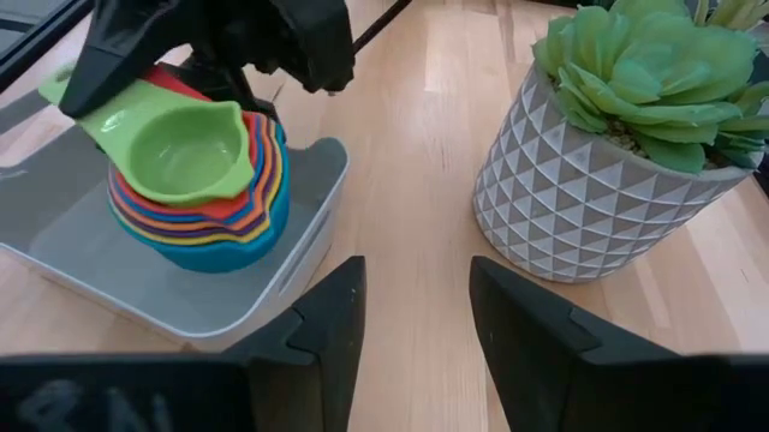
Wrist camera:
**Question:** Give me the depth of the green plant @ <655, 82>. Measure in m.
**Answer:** 0.181 m

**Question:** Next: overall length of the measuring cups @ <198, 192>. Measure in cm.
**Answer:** 7.5 cm

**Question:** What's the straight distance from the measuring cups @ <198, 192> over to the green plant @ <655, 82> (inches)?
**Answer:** 8.3 in

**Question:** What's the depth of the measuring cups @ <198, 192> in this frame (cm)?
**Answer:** 16.2 cm

